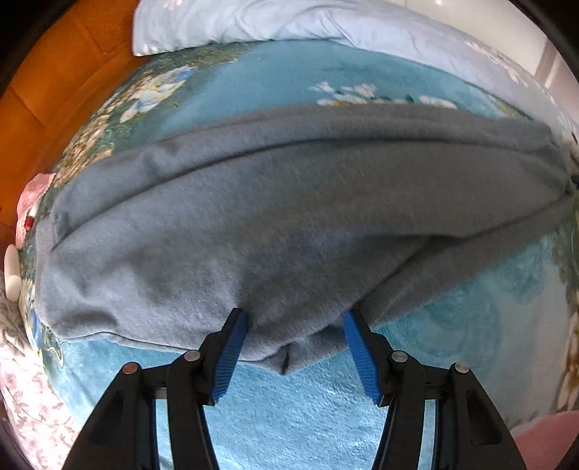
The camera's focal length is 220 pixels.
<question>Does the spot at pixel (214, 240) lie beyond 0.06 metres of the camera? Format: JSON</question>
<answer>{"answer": true}</answer>
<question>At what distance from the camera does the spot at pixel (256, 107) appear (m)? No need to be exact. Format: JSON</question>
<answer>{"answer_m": 0.20}</answer>
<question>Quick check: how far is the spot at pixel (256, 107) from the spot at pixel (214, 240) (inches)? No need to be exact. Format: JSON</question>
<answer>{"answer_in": 7}</answer>
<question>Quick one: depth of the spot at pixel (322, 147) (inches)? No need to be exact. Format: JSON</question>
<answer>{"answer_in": 6}</answer>
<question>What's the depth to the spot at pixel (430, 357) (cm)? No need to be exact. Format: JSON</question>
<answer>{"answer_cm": 11}</answer>
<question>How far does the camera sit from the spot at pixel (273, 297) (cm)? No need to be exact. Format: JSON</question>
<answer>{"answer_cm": 11}</answer>
